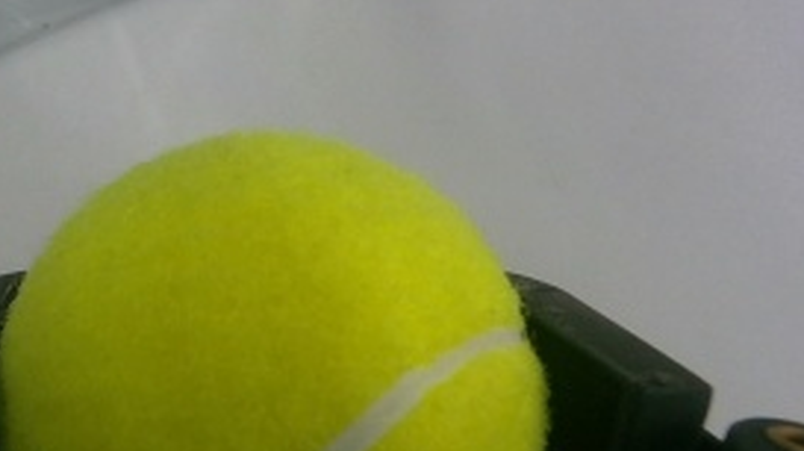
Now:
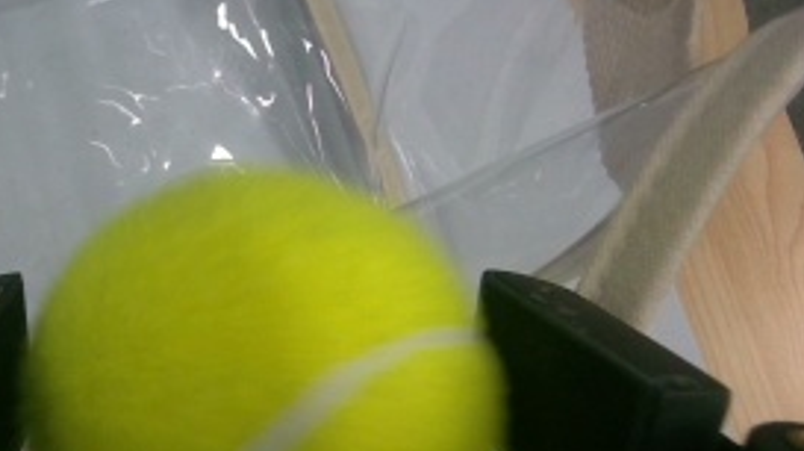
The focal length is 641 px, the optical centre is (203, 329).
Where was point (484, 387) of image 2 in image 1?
moved
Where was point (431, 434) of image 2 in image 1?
moved
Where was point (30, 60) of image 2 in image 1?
out of view
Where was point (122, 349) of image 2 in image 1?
moved
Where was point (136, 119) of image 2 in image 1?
out of view
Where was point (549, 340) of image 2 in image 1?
on the gripper
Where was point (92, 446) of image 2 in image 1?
moved
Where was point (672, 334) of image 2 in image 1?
out of view
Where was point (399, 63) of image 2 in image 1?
out of view
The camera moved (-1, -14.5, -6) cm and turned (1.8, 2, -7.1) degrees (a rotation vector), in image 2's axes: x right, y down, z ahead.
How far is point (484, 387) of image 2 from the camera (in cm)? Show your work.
In image 1: it moved, so can't triangulate
Depth ~ 9.1 cm
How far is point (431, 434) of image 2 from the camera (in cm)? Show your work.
In image 1: it moved, so can't triangulate
Depth ~ 8.4 cm
